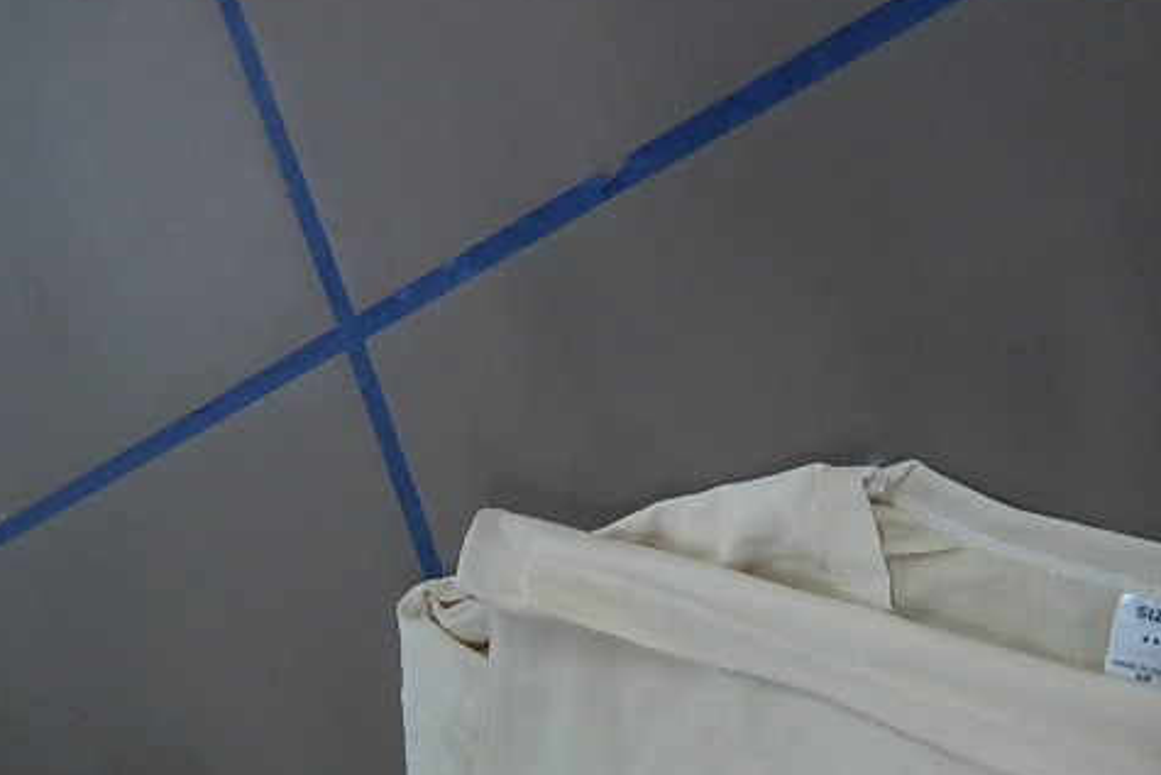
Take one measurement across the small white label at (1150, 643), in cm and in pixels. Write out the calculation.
Physical size ≈ 2.4 cm
Opposite edges: (1142, 686), (1160, 600)
Apparent size = √((1160 - 1142)² + (686 - 600)²) = 88 px
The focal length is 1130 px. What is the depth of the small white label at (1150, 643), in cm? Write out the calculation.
Depth = focal length × physical size / apparent size = 1130 × 2.4 / 88 = 30.8 cm
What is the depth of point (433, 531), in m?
0.425
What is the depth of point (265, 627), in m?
0.478
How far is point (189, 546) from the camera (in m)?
0.497
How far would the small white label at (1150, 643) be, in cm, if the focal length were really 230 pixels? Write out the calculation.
Depth = focal length × physical size / apparent size = 230 × 2.4 / 88 = 6.3 cm
